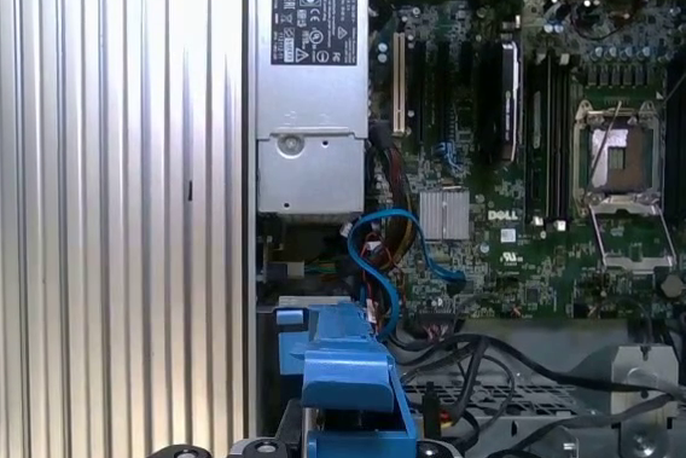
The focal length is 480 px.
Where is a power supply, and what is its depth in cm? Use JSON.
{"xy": [313, 83], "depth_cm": 27.7}
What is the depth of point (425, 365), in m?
0.435
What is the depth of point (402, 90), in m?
0.409
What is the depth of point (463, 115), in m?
0.418
